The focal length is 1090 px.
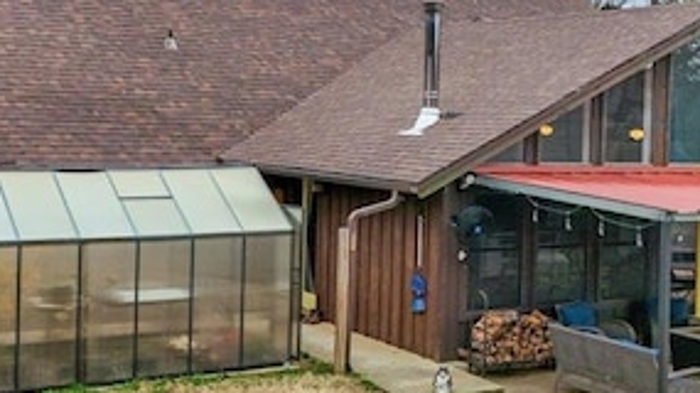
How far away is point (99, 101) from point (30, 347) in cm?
574

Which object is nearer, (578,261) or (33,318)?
(33,318)

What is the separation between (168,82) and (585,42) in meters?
6.58

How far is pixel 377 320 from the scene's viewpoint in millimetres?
13646

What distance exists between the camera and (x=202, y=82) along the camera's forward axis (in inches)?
683

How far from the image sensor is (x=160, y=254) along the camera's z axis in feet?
38.4

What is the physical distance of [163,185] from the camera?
41.9 ft

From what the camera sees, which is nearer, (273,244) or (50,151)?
(273,244)

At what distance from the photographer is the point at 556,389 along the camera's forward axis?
11539mm

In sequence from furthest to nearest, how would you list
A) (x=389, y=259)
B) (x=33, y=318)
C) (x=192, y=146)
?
(x=192, y=146) → (x=389, y=259) → (x=33, y=318)

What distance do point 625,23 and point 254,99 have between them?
6.14 m

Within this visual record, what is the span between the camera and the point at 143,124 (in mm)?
16085

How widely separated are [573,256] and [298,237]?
346 cm

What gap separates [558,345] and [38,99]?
8324 mm

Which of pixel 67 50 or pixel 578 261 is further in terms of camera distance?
pixel 67 50

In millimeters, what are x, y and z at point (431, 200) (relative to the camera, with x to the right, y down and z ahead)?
(932, 42, 12508)

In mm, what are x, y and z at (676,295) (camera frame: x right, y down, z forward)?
(4298, 1324, 14066)

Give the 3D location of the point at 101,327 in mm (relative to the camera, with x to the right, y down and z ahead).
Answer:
(-2450, 1303, 11454)

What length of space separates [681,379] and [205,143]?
8528 mm

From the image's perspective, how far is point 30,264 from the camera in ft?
36.5

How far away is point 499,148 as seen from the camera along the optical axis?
1206 cm

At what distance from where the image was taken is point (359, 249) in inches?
550

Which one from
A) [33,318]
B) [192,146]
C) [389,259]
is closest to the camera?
[33,318]
